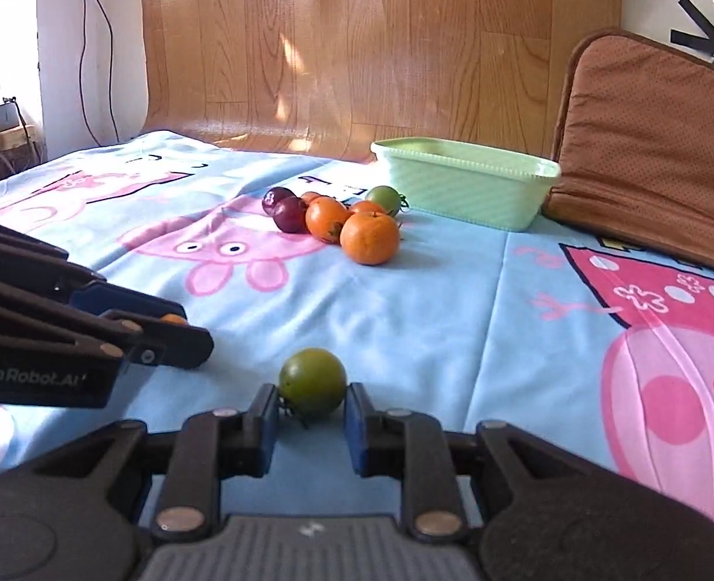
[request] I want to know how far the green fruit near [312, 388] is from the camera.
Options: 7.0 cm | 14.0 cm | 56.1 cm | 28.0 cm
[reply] 14.0 cm
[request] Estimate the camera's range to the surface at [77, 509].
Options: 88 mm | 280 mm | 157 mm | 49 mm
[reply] 49 mm
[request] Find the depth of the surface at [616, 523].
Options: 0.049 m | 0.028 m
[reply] 0.049 m
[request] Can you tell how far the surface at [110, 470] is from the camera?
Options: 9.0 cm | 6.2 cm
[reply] 6.2 cm
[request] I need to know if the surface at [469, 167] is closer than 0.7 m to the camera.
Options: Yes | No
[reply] Yes
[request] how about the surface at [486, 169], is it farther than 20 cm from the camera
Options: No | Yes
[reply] Yes
